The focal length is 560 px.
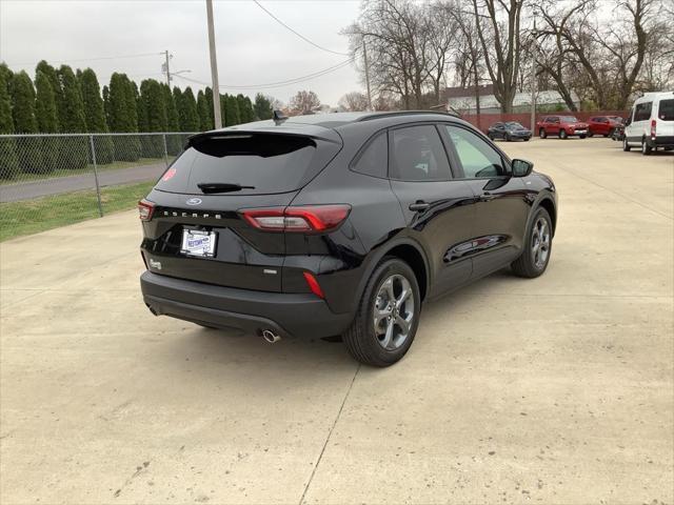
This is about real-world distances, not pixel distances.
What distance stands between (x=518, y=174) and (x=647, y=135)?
18966 millimetres

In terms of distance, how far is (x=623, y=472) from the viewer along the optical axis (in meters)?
2.50

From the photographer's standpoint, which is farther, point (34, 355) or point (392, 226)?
point (34, 355)

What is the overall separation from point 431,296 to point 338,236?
115 centimetres

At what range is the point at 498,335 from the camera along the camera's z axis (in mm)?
4094

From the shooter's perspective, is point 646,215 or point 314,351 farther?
point 646,215

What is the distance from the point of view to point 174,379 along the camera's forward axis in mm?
3637

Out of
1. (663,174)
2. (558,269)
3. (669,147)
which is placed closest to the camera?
(558,269)

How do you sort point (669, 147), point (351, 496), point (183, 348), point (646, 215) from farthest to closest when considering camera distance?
point (669, 147)
point (646, 215)
point (183, 348)
point (351, 496)

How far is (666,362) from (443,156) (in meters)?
2.04

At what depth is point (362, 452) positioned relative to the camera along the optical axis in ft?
8.98

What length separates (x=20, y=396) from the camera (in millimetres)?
3520

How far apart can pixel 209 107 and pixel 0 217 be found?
27569 mm

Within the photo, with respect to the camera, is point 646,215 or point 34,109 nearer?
point 646,215

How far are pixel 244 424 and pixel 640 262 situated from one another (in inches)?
188

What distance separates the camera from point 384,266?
3.40 metres

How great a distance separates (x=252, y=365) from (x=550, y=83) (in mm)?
67986

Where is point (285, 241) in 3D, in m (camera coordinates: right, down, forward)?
(-0.28, -0.06, 3.03)

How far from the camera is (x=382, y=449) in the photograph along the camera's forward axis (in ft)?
9.04

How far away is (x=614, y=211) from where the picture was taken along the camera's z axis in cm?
898

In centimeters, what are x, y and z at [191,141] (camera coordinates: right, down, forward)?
(-100, -76, 382)

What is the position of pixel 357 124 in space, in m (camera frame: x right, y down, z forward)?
(0.13, -0.83, 3.60)

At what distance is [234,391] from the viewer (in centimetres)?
342
